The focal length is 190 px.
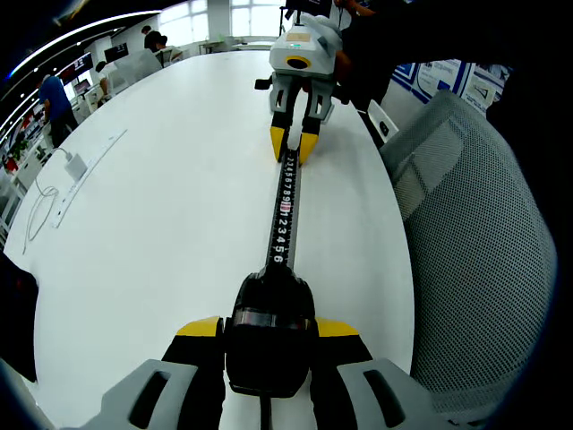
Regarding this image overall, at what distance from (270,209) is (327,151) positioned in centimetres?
14.8

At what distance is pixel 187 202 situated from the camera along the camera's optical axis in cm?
21.5

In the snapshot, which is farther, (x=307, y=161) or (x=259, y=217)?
(x=307, y=161)

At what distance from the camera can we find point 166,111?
14.35 inches

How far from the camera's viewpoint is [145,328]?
13.6cm

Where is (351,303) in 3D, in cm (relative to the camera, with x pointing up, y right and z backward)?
(-7.4, 7.2, -16.6)

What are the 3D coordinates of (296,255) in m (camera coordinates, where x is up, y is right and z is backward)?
(-0.029, 0.019, -0.189)

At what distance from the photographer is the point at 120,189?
225 mm

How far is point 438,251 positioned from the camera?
18.2 centimetres

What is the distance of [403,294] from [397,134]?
0.940 ft

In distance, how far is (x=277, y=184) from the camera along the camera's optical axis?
9.31 inches

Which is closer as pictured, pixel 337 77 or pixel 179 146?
pixel 337 77

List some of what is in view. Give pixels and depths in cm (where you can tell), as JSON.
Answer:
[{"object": "black tape measure case", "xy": [269, 331], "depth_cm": 7.8}, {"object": "grey mesh chair", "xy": [474, 243]}, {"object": "blade", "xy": [284, 202], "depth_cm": 21.5}]

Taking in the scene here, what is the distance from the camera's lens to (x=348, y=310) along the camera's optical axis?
0.532ft

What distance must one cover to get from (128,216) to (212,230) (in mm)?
132

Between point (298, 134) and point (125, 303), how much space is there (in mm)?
350

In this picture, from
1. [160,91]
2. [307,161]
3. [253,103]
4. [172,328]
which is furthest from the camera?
[160,91]

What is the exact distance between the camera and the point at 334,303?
0.17m
